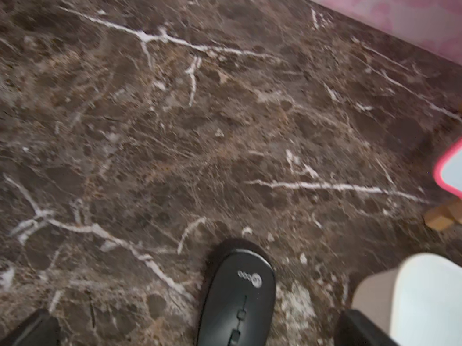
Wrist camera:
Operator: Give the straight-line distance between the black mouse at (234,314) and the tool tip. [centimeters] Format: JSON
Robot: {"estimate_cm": 14.4}
